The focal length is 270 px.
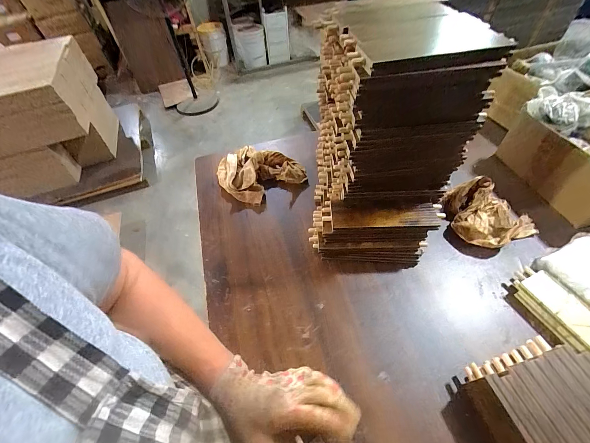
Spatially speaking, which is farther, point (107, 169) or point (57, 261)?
point (107, 169)

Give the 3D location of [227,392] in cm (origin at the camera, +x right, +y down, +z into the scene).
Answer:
(-8.3, 21.2, 33.0)

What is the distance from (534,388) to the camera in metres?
0.314

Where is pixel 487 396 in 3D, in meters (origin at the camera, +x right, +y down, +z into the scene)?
(0.234, 0.212, 0.323)

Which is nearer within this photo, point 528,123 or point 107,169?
point 528,123

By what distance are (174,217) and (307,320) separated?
4.737 ft

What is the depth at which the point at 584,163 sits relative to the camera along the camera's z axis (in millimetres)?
459

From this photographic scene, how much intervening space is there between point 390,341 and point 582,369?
21.9 centimetres

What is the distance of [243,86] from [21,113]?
57.47 inches

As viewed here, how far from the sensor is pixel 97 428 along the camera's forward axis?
156mm

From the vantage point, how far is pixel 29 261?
7.20 inches

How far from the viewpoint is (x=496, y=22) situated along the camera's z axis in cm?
104.0

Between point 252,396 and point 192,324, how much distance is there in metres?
0.120

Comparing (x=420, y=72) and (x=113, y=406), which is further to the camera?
(x=420, y=72)

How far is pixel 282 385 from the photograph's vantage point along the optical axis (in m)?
0.331

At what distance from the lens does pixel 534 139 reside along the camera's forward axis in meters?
0.544

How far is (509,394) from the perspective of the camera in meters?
0.314

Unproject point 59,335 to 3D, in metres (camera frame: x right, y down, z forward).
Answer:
(-0.139, 0.068, 0.158)

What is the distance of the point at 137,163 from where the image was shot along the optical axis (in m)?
1.939

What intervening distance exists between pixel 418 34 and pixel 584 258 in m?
0.443

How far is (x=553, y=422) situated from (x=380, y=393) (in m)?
0.185

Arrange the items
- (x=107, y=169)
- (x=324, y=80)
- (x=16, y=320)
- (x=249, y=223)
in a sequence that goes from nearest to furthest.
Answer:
(x=16, y=320) < (x=324, y=80) < (x=249, y=223) < (x=107, y=169)

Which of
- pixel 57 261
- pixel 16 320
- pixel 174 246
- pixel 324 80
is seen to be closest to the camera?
pixel 16 320
